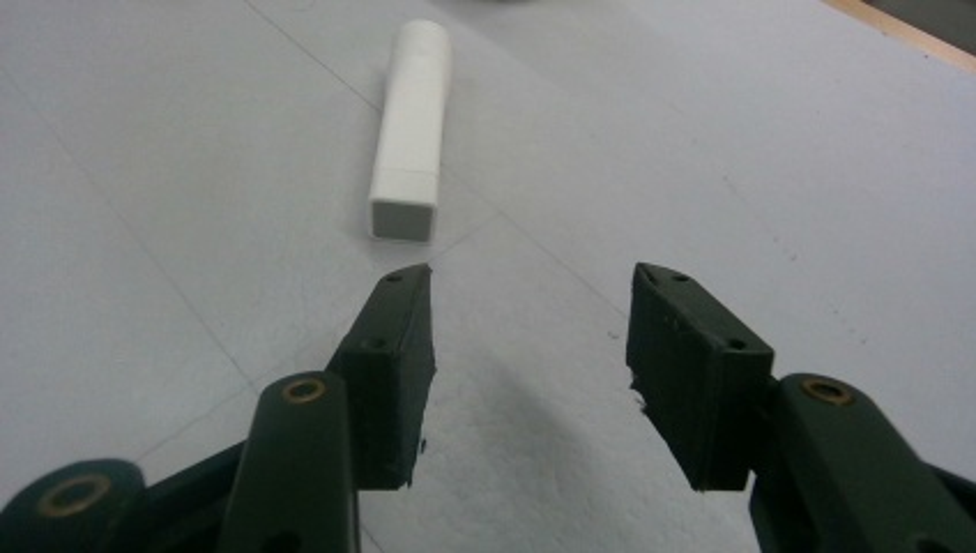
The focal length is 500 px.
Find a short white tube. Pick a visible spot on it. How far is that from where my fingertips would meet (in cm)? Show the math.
Where the fingertips would meet: at (526, 305), depth ≈ 11.2 cm
Short white tube: at (417, 77), depth ≈ 17.0 cm
Forward = object depth − fingertip depth = 17.0 − 11.2 = 5.8 cm
Right of the fingertips ≈ -3.2 cm
Down from the fingertips ≈ -7.4 cm
Total distance = √(forward² + right² + down²) = √(5.8² + (-3.2)² + (-7.4)²) = 9.9 cm
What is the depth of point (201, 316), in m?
0.133
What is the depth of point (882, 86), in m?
0.265
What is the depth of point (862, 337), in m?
0.166
